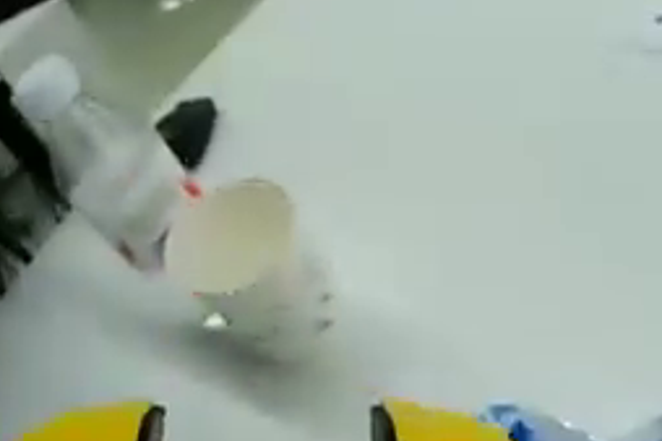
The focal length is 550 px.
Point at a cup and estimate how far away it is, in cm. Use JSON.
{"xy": [235, 249], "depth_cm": 23.9}
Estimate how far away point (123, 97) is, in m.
2.051
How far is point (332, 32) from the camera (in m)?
0.530
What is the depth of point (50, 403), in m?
0.333
